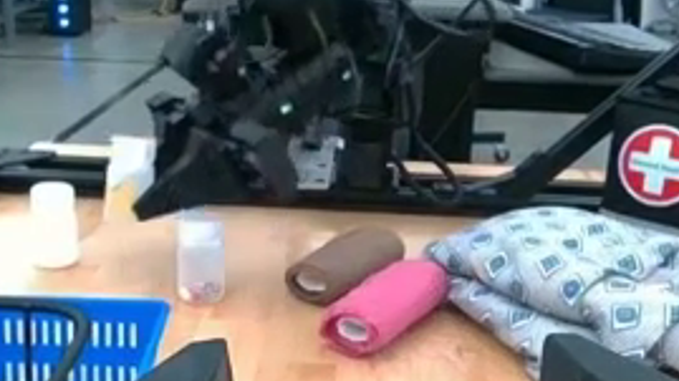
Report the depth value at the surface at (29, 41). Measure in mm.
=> Estimated at 5289mm.
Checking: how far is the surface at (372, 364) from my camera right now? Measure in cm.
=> It's about 49.9cm away.
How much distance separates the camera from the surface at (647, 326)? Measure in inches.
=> The surface at (647, 326) sits about 18.4in away.
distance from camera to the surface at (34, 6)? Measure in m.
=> I'd say 5.188m.
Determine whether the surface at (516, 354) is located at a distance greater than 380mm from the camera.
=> yes
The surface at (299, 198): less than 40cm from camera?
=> no
